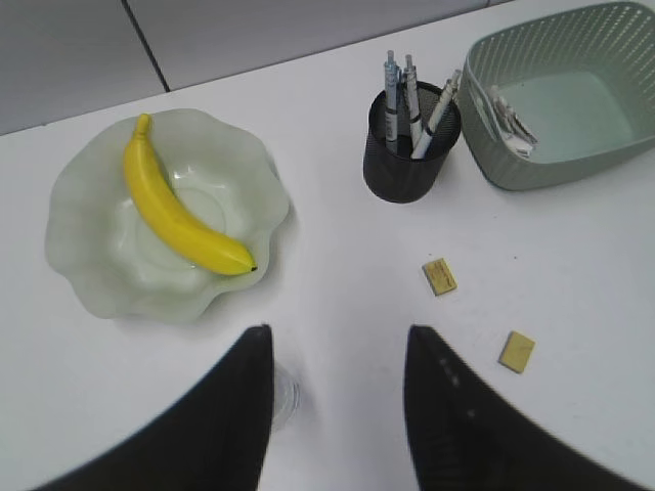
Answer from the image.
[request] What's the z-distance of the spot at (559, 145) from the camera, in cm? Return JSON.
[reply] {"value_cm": 54.6}
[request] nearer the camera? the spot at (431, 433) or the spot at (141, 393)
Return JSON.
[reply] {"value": "spot at (431, 433)"}
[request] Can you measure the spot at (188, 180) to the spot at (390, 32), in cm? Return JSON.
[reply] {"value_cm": 29.7}
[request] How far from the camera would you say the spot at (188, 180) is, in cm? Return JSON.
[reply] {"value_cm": 52.6}
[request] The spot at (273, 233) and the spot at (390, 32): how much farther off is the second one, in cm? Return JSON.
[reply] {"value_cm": 9.2}
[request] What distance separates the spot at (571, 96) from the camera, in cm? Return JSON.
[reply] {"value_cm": 56.6}
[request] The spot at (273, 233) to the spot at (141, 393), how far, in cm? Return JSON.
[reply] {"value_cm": 19.0}
